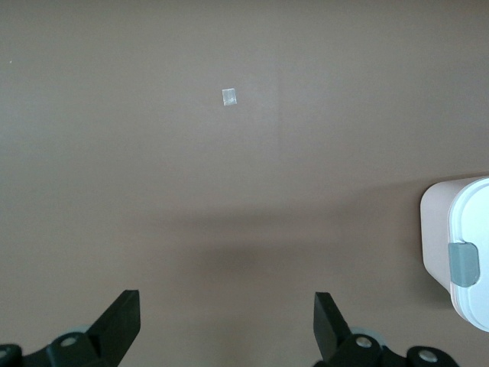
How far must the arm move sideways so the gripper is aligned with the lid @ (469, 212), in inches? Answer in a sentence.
The side-to-side move that centers the gripper on the lid @ (469, 212) is 12.9 in right.
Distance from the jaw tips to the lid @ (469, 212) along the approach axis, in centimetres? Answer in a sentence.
Only counting the approach direction, the lid @ (469, 212) is forward of the fingertip plane by 25.8 cm.
